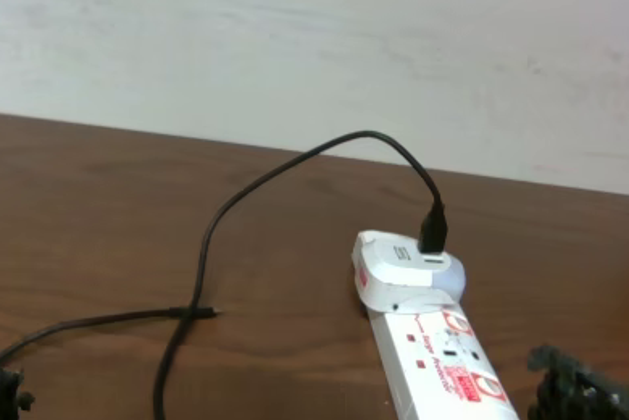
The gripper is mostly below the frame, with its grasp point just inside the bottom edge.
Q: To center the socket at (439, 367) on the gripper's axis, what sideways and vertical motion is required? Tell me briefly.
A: It's 10 cm to the right and 13 cm down.
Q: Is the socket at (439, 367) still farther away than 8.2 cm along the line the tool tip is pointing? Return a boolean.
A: True
